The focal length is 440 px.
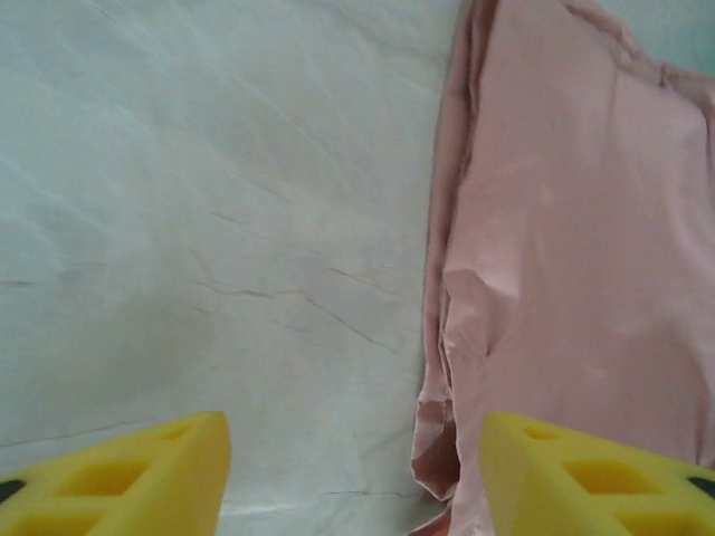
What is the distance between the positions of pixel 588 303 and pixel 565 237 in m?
0.048

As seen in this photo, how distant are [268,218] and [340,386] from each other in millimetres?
80

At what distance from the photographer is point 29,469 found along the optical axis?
67 millimetres

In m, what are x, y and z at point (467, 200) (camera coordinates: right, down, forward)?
(0.062, -0.037, 0.232)

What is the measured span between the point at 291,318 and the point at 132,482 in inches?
4.35

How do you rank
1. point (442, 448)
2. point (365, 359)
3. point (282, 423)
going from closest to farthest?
point (282, 423)
point (365, 359)
point (442, 448)

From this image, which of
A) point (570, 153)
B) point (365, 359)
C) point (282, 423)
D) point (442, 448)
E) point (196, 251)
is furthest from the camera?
point (570, 153)

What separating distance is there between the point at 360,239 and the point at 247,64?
84 millimetres

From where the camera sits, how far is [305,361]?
184mm

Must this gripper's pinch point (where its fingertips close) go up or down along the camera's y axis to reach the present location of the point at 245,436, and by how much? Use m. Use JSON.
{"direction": "down", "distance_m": 0.030}

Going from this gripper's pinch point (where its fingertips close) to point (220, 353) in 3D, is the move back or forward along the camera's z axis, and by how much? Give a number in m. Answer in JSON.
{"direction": "forward", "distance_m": 0.071}

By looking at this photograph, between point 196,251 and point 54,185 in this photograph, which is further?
point 196,251

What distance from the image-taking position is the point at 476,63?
0.227 metres

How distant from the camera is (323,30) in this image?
0.592ft

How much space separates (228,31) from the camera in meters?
0.159

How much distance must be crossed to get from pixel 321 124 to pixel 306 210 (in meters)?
0.037

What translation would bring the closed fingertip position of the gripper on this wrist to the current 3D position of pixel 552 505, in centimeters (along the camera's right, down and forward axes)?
(2.8, -0.1, -3.0)

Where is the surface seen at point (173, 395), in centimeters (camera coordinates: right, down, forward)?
(-6.3, 4.5, 15.5)

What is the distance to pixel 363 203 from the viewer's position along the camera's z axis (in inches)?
7.73

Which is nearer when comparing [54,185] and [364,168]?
[54,185]

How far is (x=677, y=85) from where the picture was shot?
0.356m

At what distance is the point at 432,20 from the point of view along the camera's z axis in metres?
0.213

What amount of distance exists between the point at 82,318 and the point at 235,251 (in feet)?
0.179

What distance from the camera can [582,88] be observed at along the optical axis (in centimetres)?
28.7

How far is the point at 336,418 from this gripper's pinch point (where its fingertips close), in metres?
0.107

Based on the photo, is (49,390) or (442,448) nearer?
(49,390)

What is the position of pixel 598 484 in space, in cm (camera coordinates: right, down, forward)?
(4.1, 3.5, 7.1)
